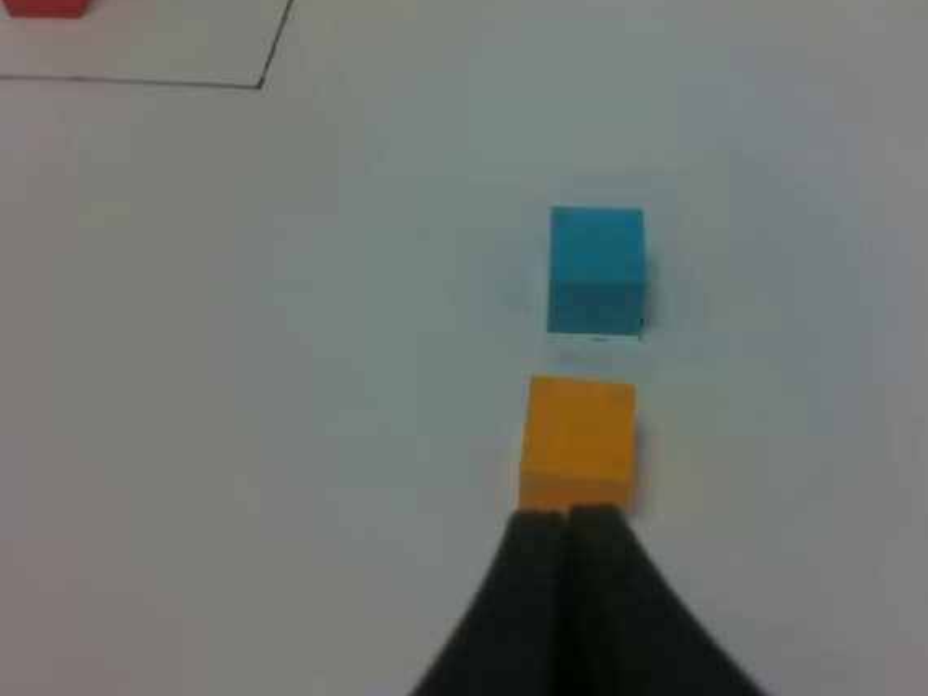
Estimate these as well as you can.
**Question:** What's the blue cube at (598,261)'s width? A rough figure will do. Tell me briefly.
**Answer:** I'd put it at 4 centimeters.

